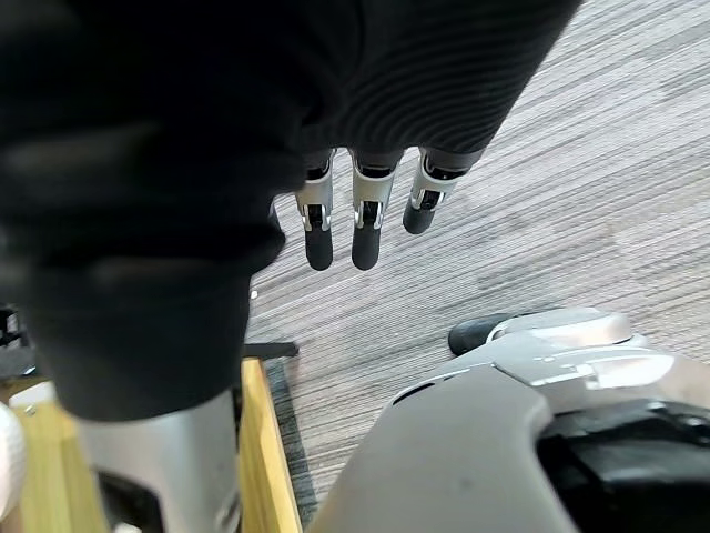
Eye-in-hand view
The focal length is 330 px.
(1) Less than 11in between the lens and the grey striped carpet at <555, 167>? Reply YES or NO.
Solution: NO.
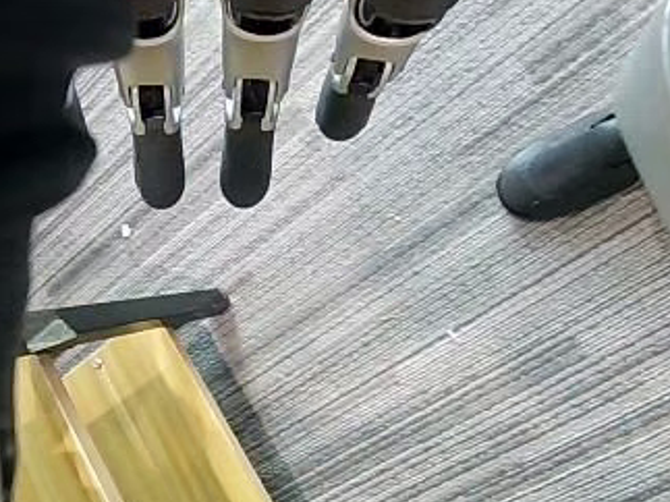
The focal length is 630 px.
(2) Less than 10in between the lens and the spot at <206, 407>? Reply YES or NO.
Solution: NO.
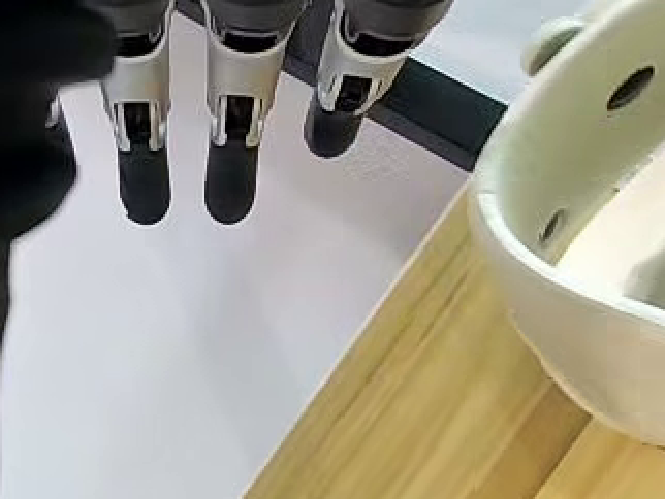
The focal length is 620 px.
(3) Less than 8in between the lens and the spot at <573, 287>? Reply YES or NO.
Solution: YES.
